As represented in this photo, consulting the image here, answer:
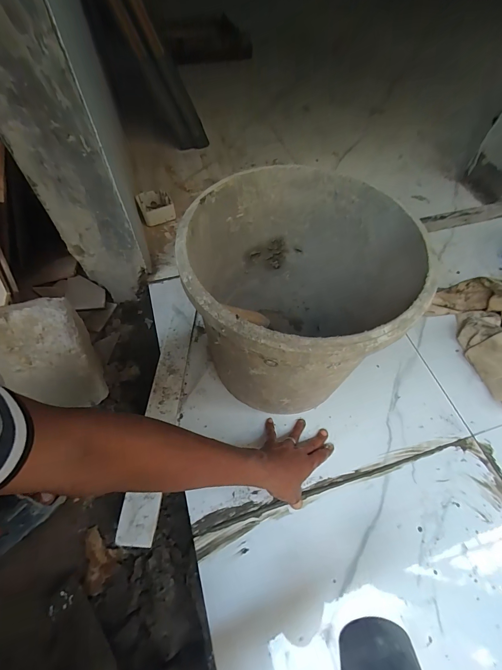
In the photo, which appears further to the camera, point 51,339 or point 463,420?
point 463,420

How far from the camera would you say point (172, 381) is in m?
0.566

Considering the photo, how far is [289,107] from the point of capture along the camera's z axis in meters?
1.170

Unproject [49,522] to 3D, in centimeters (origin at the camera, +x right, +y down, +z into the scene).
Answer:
(-33.4, 31.1, 50.5)

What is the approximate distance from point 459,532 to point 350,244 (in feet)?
1.570

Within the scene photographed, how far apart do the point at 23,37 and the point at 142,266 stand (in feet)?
1.186

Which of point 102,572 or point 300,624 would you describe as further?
point 102,572

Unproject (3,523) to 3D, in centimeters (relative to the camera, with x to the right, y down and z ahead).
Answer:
(-36.0, 27.4, 44.3)

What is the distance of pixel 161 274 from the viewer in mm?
699

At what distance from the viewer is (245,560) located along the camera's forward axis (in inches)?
17.21

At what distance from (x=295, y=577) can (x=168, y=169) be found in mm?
1002

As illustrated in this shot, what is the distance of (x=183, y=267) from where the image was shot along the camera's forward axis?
33.1cm

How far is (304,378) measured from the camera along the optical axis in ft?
1.249

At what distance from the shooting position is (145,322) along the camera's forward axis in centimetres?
68.9

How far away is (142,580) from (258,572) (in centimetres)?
16.9

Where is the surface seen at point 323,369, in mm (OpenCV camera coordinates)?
(86, 42, 363)

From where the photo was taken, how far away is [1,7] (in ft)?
1.012

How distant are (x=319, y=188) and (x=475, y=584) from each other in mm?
608

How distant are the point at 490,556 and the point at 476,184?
939 mm

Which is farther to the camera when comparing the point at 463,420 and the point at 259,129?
the point at 259,129

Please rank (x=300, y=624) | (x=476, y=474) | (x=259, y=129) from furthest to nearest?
1. (x=259, y=129)
2. (x=476, y=474)
3. (x=300, y=624)

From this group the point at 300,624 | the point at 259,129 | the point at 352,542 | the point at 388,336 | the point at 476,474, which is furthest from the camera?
the point at 259,129

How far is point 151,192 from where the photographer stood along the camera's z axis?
791 millimetres
